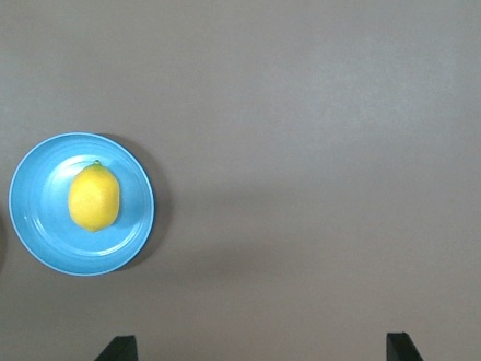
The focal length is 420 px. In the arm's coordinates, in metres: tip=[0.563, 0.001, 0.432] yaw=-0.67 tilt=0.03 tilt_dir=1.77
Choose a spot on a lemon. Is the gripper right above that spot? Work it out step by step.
Lemon: at (93, 197)
Spot straight below the gripper: (286, 197)
Error right in the picture ≈ -0.243 m
Error up in the picture ≈ 0.010 m
Picture right, in the arm's axes = (cos(yaw), sin(yaw)) = (cos(-0.67), sin(-0.67)) = (0.784, -0.621)
Picture up, in the arm's axes = (-sin(yaw), cos(yaw)) = (0.621, 0.784)
Move = error right * picture right + error up * picture up = -0.243 * (0.784, -0.621) + 0.010 * (0.621, 0.784) = (-0.184, 0.159) m
Target = tip + move = (0.563, 0.001) + (-0.184, 0.159) = (0.379, 0.160) m
Length of the move = sqrt((-0.184)^2 + 0.159^2) = 0.243 m
Lined up (within 0.02 m)? 0.243 >= 0.02, so no
